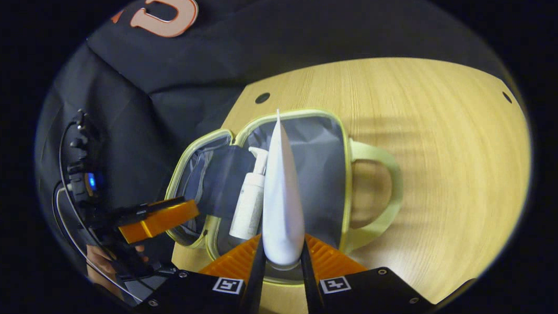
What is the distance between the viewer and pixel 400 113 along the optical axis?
0.253m

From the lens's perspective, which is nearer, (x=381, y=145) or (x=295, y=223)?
(x=295, y=223)

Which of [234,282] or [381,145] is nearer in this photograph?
[234,282]

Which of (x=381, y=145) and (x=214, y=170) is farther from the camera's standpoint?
(x=214, y=170)

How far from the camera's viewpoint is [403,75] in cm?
27.8

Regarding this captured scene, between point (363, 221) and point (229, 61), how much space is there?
591 mm

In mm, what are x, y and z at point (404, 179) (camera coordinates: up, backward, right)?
(-37, -205, 196)

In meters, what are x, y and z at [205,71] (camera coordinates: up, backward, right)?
(0.348, -0.484, -0.262)

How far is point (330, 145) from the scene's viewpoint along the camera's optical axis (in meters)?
0.280

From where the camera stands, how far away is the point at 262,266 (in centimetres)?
9.2

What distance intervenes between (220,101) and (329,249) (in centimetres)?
68.9

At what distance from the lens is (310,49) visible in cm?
37.4

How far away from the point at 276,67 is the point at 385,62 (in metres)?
0.338

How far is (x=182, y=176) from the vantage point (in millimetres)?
413

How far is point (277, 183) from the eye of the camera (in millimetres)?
121

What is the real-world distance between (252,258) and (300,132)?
0.865 ft

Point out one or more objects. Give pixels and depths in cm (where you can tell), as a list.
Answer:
- white squeeze tube (281,199): 11.5 cm
- yellow-trimmed suitcase (346,142)
- wooden table (440,127)
- pump bottle (248,205): 24.8 cm

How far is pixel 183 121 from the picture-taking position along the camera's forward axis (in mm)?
650
